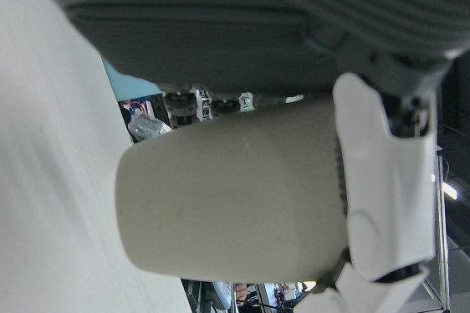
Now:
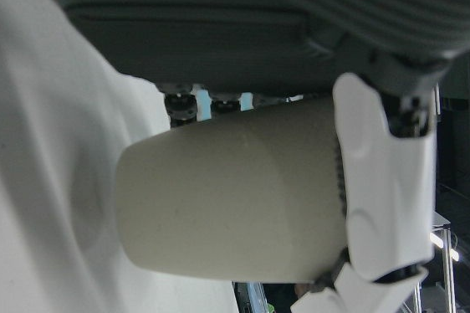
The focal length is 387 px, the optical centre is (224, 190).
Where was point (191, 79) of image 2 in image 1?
on the gripper
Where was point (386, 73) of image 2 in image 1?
on the gripper
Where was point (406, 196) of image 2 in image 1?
moved
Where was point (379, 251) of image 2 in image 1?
moved
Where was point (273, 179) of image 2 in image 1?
moved
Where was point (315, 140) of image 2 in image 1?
moved
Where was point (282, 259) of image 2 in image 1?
moved
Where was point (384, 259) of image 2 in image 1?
moved
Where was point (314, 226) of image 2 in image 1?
moved
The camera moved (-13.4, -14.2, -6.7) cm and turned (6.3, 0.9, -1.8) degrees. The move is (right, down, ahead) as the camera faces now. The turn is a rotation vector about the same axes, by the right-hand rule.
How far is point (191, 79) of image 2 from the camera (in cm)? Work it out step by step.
Match in image 1: it moves with the camera, so can't triangulate
Depth ~ 9.6 cm
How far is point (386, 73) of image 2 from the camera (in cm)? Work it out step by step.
Match in image 1: it moves with the camera, so can't triangulate
Depth ~ 7.1 cm
